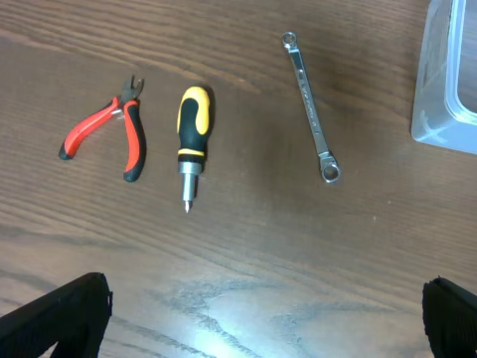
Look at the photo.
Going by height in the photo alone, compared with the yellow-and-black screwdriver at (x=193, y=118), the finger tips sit lower.
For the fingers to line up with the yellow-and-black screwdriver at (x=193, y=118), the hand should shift 70 millimeters to the left.
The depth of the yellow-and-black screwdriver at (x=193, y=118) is 303 millimeters.
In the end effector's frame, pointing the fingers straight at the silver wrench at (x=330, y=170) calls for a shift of 62 millimeters to the right and 60 millimeters down.
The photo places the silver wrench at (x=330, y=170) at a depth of 320 millimeters.
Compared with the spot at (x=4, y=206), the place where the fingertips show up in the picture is lower.
